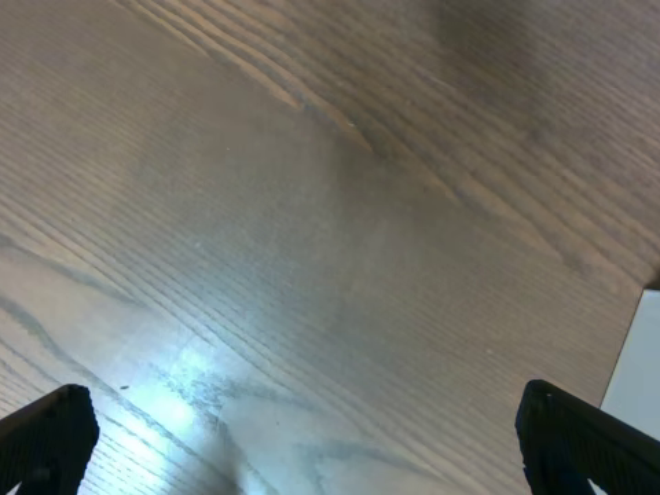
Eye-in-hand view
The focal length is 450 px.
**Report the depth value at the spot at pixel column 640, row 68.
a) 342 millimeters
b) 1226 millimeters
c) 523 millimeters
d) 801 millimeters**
a

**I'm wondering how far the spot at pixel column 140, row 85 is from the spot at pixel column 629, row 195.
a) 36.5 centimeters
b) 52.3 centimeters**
a

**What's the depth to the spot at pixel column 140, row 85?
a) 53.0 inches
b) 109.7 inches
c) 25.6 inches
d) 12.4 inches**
d

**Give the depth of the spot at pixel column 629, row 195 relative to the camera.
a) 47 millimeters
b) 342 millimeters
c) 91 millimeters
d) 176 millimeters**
b

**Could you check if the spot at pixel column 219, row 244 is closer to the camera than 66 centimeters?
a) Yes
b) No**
a

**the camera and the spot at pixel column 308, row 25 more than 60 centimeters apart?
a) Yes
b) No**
b

